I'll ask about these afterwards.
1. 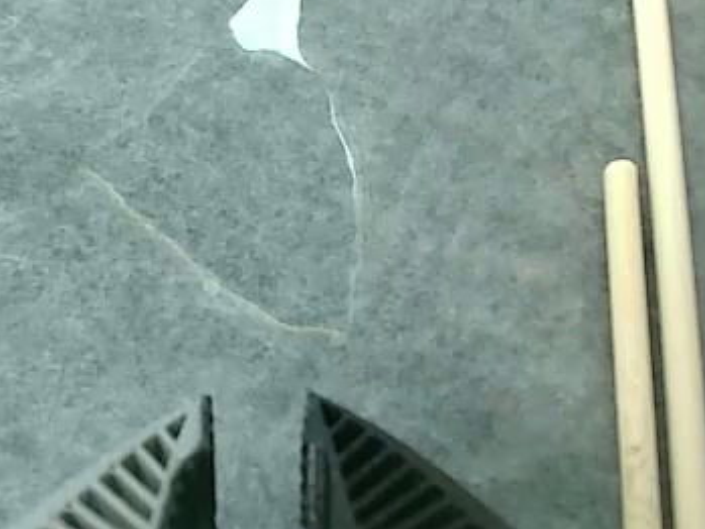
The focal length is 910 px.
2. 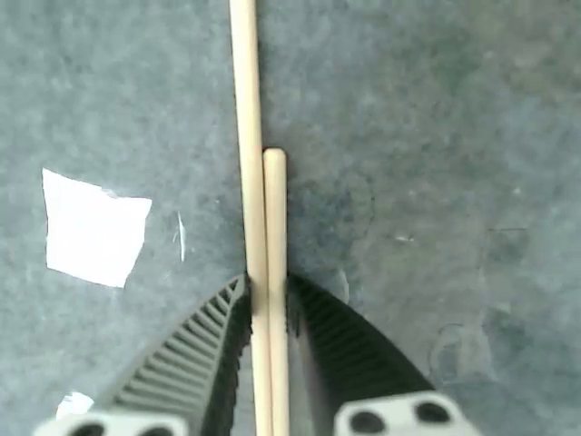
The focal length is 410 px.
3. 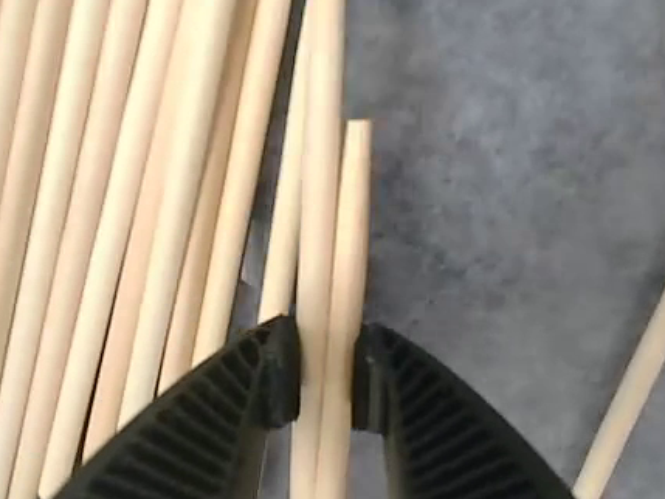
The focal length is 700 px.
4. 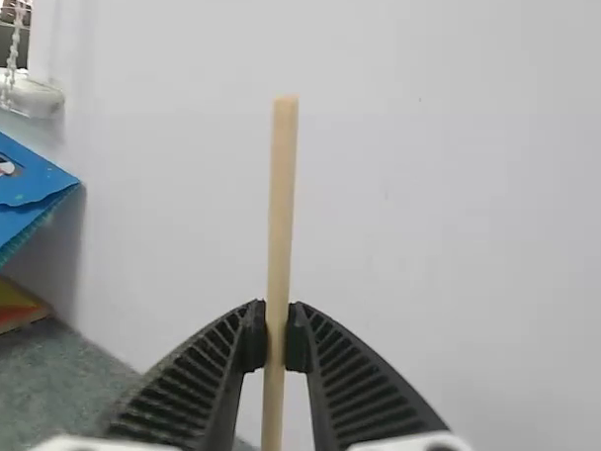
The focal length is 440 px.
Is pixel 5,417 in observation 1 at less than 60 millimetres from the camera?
No
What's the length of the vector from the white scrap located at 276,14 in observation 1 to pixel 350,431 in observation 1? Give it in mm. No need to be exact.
About 91 millimetres.
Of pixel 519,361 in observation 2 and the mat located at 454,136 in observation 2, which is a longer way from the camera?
The more distant is pixel 519,361 in observation 2.
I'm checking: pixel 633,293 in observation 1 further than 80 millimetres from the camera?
Yes
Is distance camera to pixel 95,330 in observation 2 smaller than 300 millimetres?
Yes
